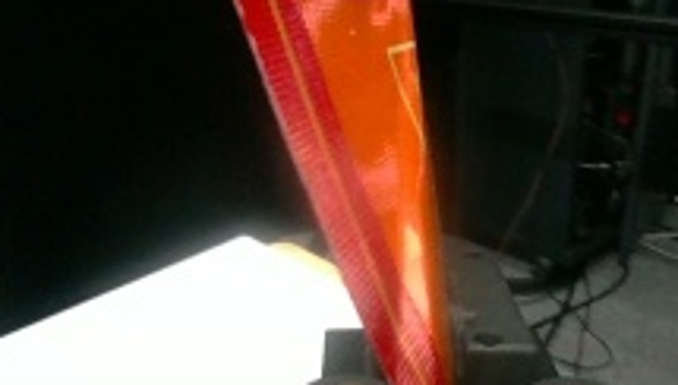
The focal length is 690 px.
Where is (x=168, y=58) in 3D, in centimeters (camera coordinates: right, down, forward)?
(-34.4, -26.9, 143.0)

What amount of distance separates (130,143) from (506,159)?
0.878 m

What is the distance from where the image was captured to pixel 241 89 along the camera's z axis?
1.587m

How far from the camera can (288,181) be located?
1.776 meters

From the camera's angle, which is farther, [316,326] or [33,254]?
[33,254]

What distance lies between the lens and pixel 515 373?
0.077m

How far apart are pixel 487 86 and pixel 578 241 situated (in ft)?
1.750

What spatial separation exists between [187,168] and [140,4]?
0.354m

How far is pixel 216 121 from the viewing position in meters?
1.558

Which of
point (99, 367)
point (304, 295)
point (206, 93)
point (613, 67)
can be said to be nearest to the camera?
point (99, 367)

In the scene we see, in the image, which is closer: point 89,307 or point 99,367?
point 99,367

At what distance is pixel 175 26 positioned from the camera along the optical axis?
1422 millimetres

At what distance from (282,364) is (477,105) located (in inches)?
45.90

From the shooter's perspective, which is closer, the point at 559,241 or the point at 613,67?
the point at 559,241

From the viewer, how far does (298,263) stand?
30.79 inches

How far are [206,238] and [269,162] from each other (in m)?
0.247

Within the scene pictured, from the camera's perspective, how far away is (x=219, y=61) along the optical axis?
1523 mm

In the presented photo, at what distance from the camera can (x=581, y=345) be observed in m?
1.628

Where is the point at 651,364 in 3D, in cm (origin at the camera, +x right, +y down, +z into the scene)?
(72.8, 39.9, 154.4)

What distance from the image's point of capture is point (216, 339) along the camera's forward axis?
0.657 metres

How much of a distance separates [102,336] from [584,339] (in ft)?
4.301

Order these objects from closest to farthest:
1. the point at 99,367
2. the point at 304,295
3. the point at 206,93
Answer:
1. the point at 99,367
2. the point at 304,295
3. the point at 206,93

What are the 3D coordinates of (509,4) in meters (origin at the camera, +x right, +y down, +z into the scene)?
(0.317, -0.346, 1.305)
